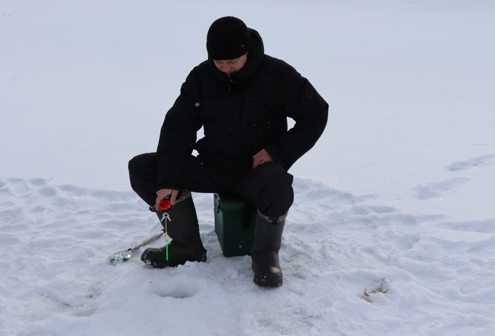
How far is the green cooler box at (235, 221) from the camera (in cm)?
245.3
